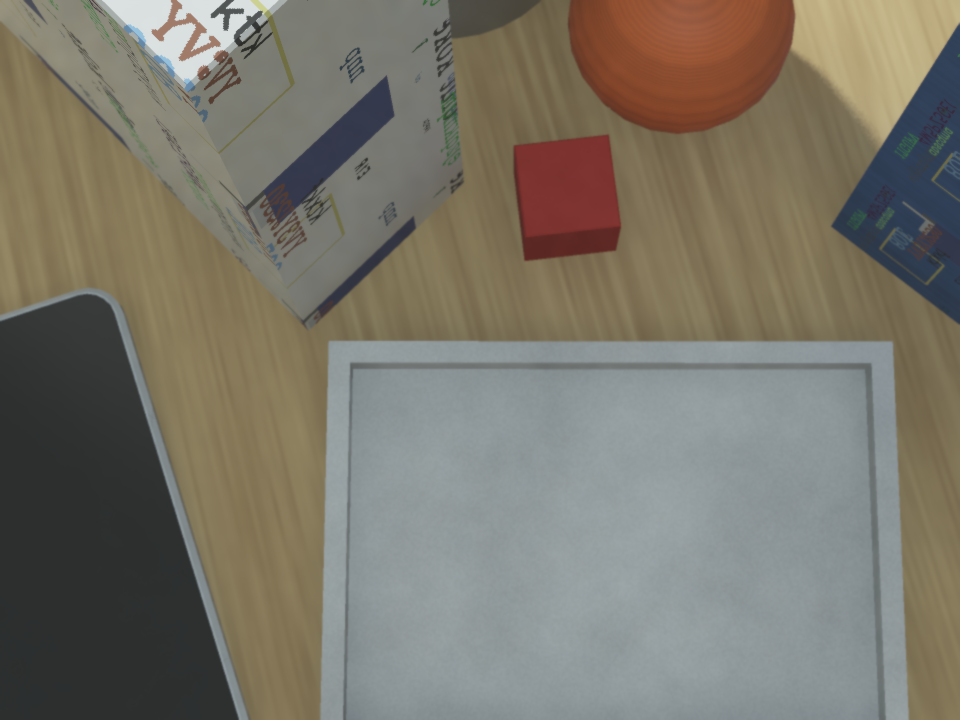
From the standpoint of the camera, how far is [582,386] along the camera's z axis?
48.8cm

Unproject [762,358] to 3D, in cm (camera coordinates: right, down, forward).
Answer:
(7.5, 0.0, 48.0)

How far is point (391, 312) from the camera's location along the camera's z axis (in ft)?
1.629

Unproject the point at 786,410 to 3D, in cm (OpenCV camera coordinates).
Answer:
(8.3, 1.4, 48.6)

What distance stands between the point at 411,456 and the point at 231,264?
0.074m

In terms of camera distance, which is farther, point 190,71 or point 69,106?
point 69,106

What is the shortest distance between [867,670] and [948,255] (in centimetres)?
11.0

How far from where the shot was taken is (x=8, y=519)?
18.83 inches

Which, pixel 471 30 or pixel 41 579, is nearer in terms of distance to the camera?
pixel 41 579

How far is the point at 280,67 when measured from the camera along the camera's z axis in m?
0.334

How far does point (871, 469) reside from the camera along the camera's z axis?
1.571 feet

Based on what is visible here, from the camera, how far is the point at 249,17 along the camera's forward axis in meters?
0.312

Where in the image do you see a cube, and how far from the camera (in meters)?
[566, 197], 0.476 meters

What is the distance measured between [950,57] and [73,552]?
257 mm

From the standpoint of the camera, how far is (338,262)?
1.527 ft

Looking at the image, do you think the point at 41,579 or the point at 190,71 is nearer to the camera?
the point at 190,71

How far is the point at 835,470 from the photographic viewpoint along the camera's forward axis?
0.482 meters

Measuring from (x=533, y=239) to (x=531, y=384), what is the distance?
4.0 centimetres
